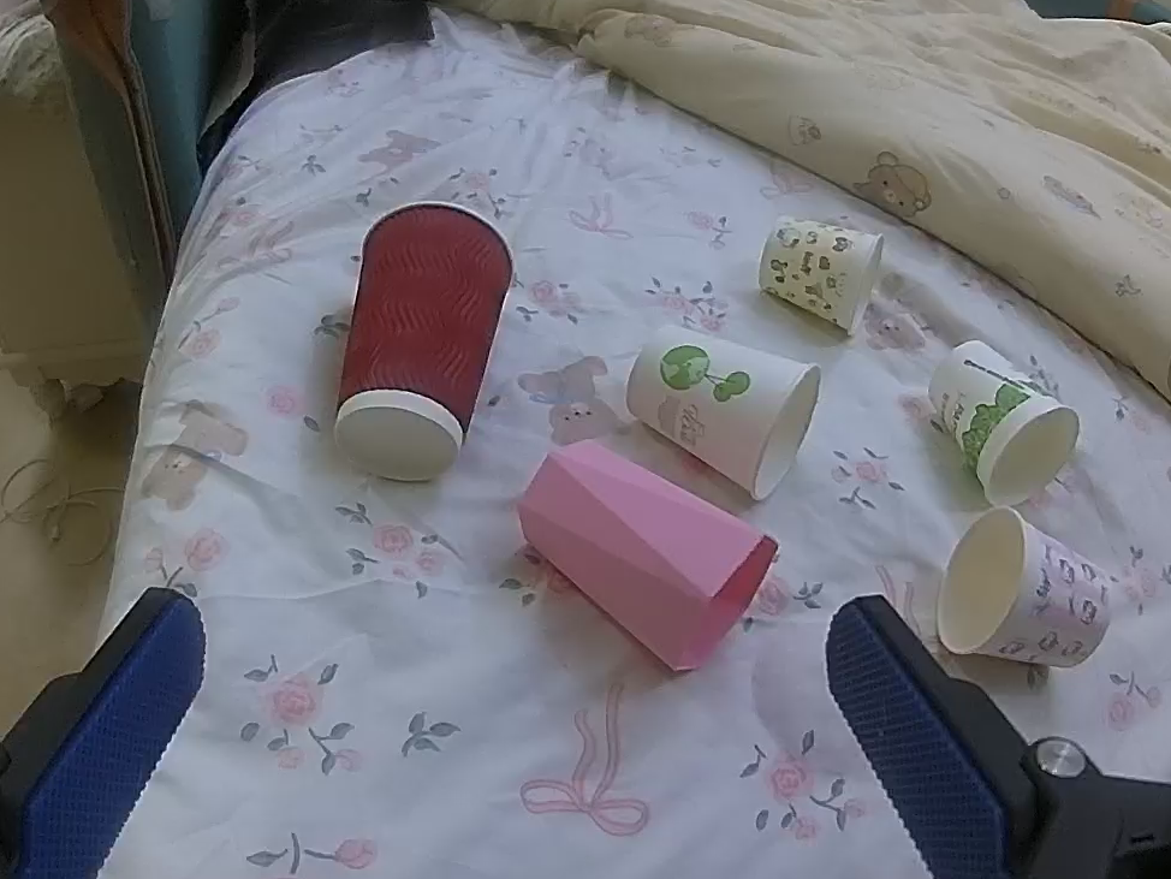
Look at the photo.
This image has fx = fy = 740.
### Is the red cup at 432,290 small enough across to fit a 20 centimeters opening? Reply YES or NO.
YES.

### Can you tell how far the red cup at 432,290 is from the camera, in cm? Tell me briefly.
36.0 centimeters from the camera.

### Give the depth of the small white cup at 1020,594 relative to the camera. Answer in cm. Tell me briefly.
24.7 centimeters.

